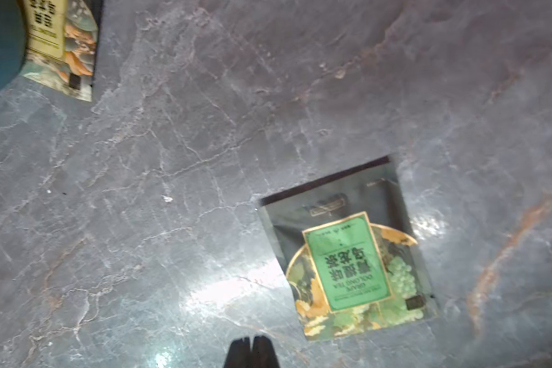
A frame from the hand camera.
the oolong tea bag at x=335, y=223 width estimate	7.7 cm
